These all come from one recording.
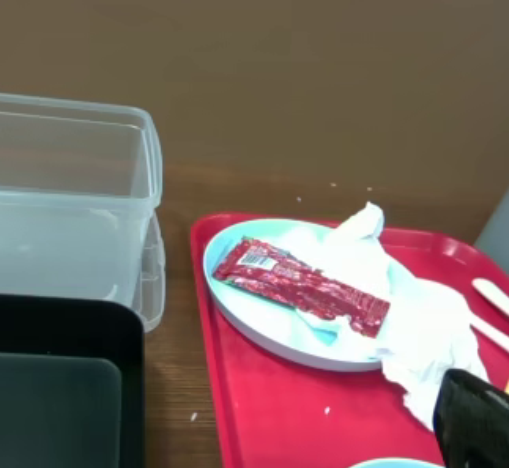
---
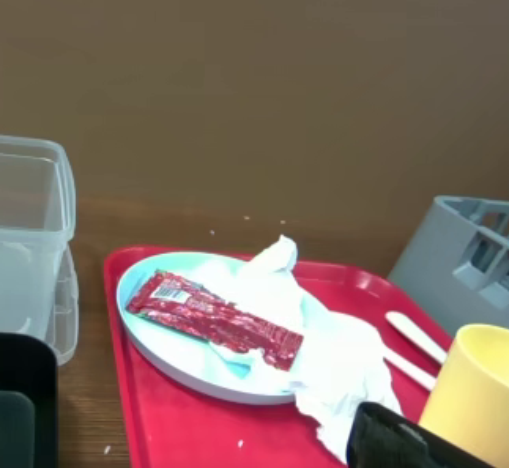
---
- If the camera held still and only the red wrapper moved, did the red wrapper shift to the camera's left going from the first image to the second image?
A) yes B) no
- A) yes
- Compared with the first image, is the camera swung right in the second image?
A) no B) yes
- B) yes
